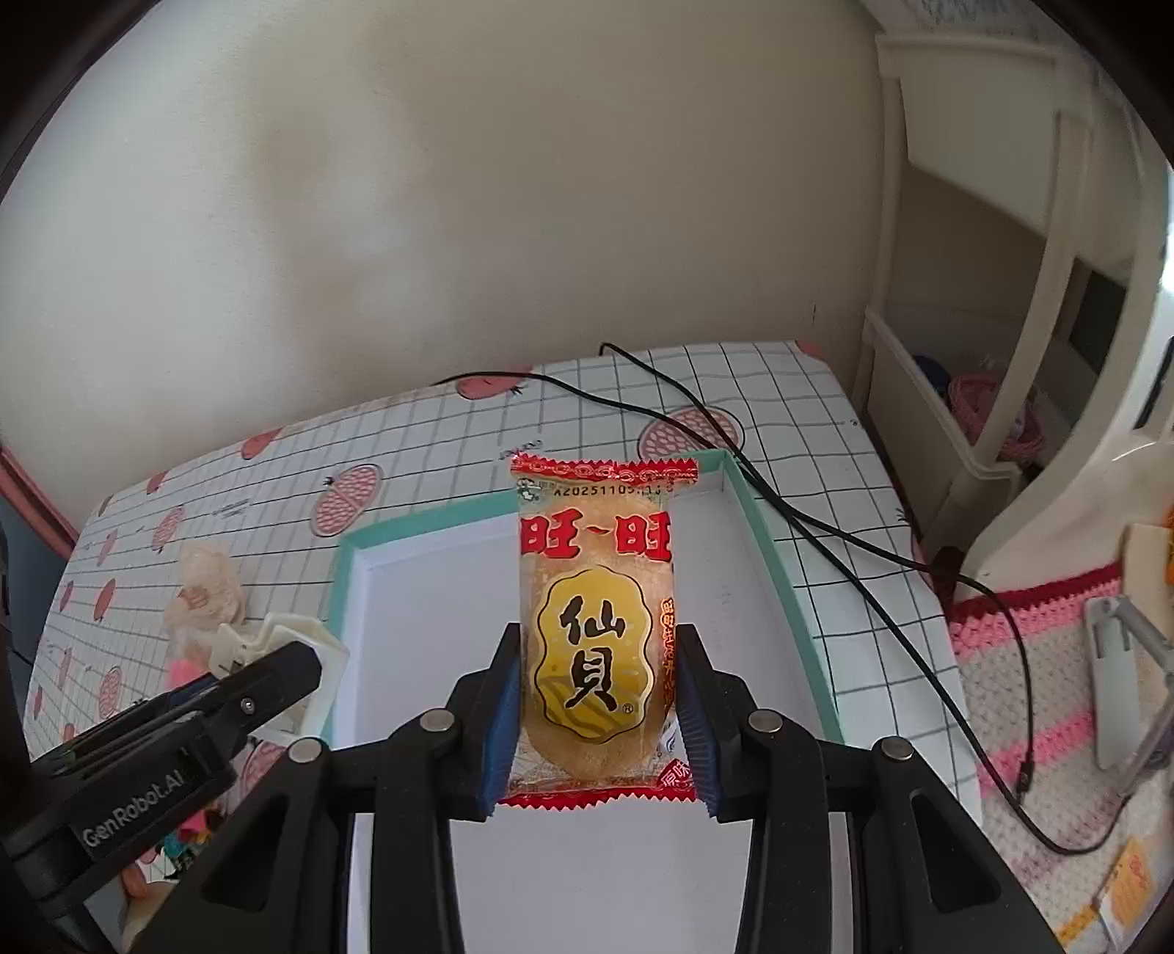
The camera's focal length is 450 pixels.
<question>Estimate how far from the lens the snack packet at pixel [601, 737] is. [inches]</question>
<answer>3.7 inches.</answer>
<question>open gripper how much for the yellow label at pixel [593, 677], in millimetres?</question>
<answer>24 millimetres.</answer>
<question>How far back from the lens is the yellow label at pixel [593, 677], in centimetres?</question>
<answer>9.8 centimetres.</answer>
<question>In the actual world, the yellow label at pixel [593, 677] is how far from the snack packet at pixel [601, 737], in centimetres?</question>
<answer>1.4 centimetres.</answer>
